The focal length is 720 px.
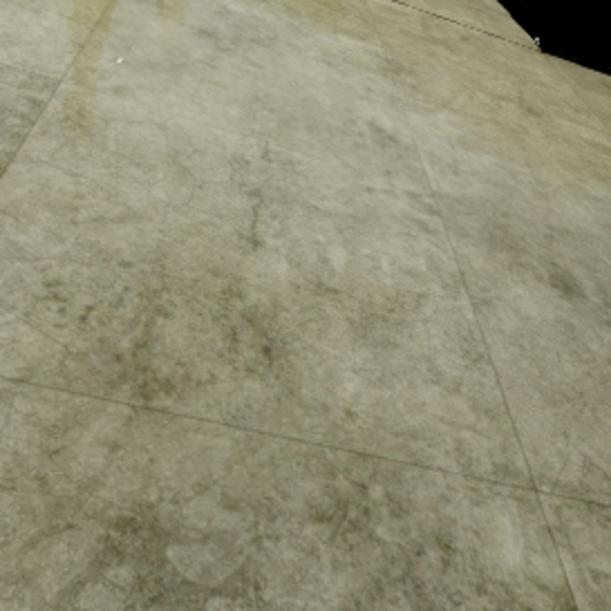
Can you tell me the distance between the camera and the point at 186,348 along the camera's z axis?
1459 millimetres

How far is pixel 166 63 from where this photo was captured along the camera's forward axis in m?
2.55

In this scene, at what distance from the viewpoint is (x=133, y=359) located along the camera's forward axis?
1384 millimetres

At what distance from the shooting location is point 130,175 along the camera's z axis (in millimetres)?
1895

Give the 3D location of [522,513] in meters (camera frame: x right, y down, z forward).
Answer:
(0.42, 0.41, 1.42)

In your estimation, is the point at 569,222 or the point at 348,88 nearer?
the point at 569,222

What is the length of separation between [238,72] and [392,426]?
1.72 meters

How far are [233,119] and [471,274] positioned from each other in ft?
3.06

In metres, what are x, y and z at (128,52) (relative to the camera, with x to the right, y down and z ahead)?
(-0.63, -0.90, 2.52)

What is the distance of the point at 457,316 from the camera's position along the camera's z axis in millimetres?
1899

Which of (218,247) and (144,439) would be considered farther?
(218,247)

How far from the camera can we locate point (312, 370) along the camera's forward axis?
1.54m

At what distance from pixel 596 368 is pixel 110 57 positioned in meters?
1.84

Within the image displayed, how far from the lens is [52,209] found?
1.67 m

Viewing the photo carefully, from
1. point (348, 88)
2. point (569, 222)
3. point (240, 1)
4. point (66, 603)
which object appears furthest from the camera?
point (240, 1)

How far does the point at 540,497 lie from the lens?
1.47 meters

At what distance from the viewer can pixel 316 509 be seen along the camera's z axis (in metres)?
1.26

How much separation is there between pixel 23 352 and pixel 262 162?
112cm

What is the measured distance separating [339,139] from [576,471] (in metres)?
1.43

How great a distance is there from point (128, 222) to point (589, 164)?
7.60ft

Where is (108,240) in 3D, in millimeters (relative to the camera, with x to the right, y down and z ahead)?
(-459, -151, 1647)

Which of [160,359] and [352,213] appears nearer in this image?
[160,359]

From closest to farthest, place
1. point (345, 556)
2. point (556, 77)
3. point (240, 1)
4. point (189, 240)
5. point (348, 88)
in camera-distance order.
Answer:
1. point (345, 556)
2. point (189, 240)
3. point (348, 88)
4. point (240, 1)
5. point (556, 77)
